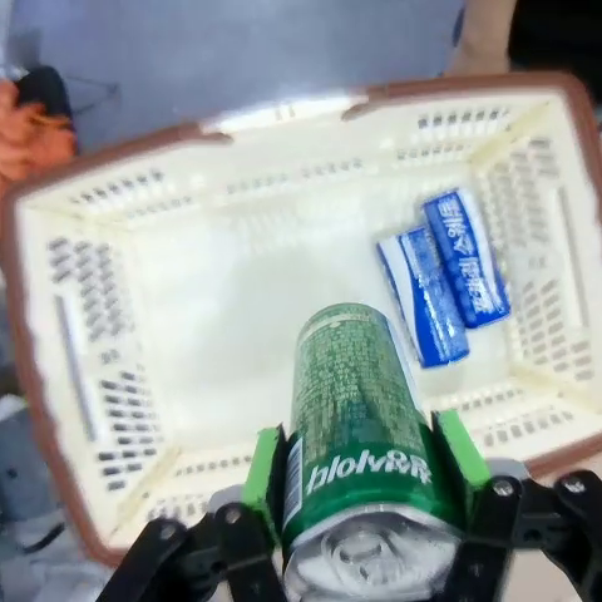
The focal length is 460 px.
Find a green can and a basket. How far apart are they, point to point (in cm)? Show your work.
Green can: at (371, 517), depth ≈ 10.2 cm
Basket: at (171, 260), depth ≈ 42.9 cm
Offset in the image plane ≈ 20.8 cm
Depth offset = 42.9 - 10.2 = 32.7 cm
Total distance = sqrt(offset in the image plane^2 + depth offset^2) = sqrt(20.8^2 + 32.7^2) = 38.8 cm
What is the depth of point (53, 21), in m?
1.144
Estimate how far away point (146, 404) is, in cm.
38.7
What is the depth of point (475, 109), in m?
0.283
